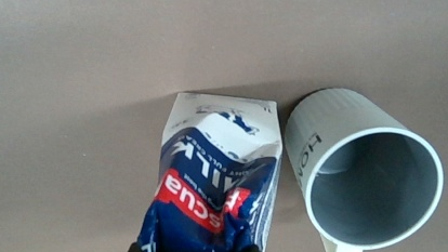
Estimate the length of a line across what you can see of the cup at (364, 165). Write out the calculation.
True size ≈ 11.8 cm
Edge pixels: (331, 89), (397, 241)
Size in the image = √((397 - 331)² + (241 - 89)²) = 166 px
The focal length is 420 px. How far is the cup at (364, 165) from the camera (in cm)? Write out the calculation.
Depth = focal length · true size / size in the image = 420 · 11.8 / 166 = 29.9 cm
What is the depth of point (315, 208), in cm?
27.2
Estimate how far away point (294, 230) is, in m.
0.372
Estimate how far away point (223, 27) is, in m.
0.308
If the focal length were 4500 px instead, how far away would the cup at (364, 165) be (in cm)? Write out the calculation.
Depth = focal length · true size / size in the image = 4500 · 11.8 / 166 = 319.9 cm
